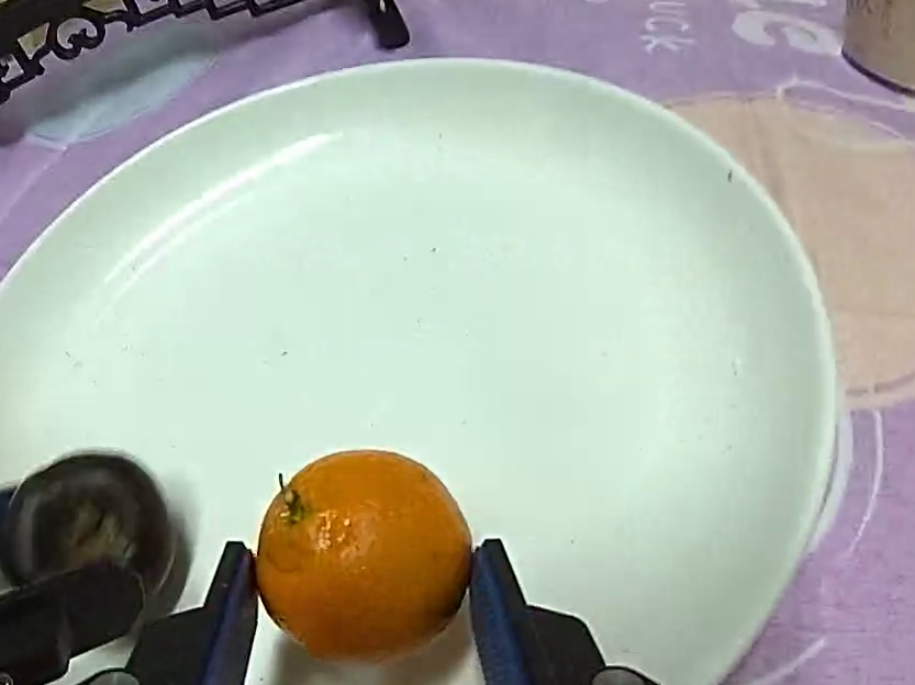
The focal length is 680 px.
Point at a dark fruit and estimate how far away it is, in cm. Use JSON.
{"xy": [93, 519], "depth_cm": 15.0}
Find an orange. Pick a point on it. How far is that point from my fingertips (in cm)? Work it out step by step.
Where the fingertips would meet: at (375, 575), depth ≈ 12.9 cm
Orange: at (365, 554), depth ≈ 11.1 cm
Forward = object depth − fingertip depth = 11.1 − 12.9 = -1.8 cm
Right of the fingertips ≈ -0.2 cm
Down from the fingertips ≈ -0.9 cm
Straight-line distance = √(forward² + right² + down²) = √((-1.8)² + (-0.2)² + (-0.9)²) = 2.0 cm
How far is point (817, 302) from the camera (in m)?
0.13
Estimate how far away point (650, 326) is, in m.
0.17
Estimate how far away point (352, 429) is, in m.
0.18
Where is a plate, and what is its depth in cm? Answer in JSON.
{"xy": [379, 289], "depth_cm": 21.3}
